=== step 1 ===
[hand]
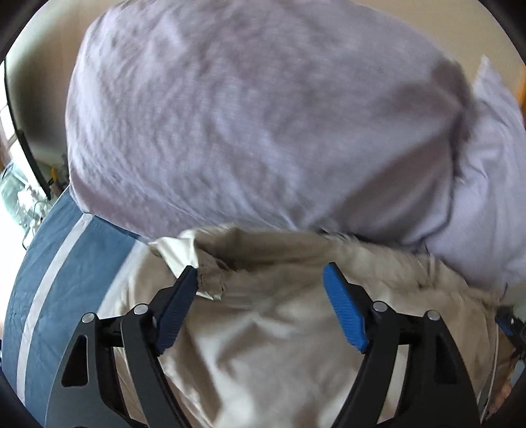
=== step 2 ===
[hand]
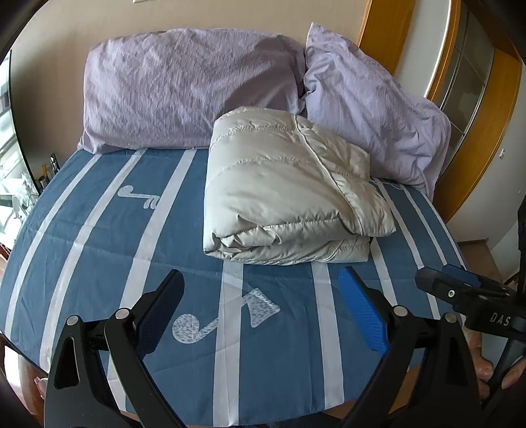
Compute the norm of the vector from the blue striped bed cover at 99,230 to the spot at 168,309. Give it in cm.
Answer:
It's about 28.8 cm.
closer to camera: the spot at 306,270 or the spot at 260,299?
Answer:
Going with the spot at 260,299.
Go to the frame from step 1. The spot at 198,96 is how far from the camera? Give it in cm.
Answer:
Roughly 16.7 cm from the viewpoint.
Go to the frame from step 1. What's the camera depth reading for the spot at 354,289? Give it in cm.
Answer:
I'd estimate 9.0 cm.
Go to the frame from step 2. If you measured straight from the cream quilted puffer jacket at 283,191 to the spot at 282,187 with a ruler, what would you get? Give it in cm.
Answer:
approx 0.5 cm
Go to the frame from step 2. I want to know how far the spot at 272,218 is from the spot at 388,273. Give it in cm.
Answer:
Looks like 26.5 cm.
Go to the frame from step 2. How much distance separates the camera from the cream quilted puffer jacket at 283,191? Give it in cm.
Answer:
Somewhere near 23.2 cm.
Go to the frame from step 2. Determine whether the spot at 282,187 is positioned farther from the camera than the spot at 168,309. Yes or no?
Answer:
Yes.
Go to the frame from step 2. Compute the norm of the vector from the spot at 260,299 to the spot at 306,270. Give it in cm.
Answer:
Just about 8.8 cm.
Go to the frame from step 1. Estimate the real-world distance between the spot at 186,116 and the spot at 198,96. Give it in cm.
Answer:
2.5 cm or so.
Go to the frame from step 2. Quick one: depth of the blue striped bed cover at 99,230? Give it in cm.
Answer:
It's 26.1 cm away.
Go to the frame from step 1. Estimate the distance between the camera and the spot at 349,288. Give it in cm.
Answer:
It's about 9.1 cm away.
